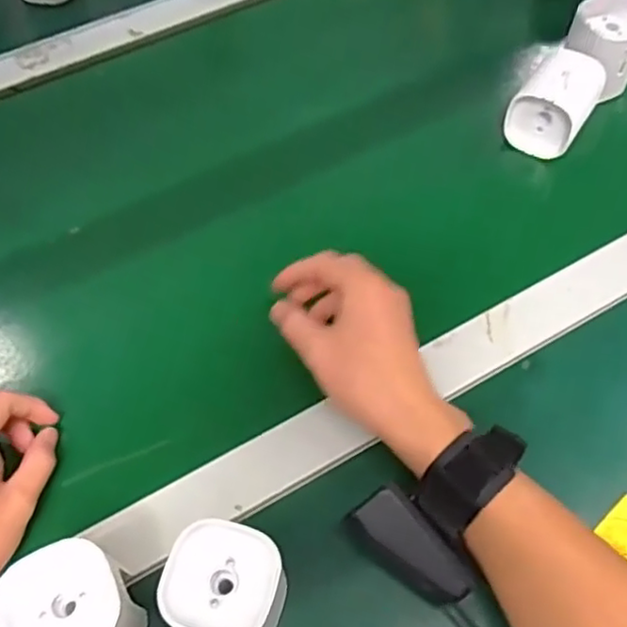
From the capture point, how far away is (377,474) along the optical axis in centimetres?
38.4

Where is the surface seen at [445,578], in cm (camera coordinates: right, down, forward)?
(6.9, 13.9, 32.8)

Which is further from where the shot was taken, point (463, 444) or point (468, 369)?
point (468, 369)

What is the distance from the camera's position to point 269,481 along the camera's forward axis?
1.288ft

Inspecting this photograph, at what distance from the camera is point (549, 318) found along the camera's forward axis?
1.476ft

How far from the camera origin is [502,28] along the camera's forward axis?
694 millimetres

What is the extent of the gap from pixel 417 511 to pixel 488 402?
0.372 ft

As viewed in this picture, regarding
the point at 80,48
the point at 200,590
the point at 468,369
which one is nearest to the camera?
the point at 200,590

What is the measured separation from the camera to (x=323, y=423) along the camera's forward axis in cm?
40.7

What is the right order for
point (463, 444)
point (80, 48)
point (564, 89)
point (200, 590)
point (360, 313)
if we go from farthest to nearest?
1. point (80, 48)
2. point (564, 89)
3. point (360, 313)
4. point (463, 444)
5. point (200, 590)

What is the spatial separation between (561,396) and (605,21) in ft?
1.057

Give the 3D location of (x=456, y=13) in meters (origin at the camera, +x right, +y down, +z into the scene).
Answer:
(0.149, -0.311, 0.705)

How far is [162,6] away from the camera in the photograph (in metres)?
0.659

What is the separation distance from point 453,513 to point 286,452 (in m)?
0.114

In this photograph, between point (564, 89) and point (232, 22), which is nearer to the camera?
point (564, 89)

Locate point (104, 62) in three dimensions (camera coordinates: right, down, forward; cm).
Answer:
(-19.5, -23.2, 62.3)

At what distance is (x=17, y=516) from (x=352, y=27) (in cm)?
56.7

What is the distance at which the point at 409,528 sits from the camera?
336 mm

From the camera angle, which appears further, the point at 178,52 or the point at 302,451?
the point at 178,52

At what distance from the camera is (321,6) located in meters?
0.694

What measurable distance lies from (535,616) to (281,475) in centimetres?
16.2

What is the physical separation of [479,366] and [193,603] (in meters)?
0.236

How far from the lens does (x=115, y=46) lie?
0.634 metres
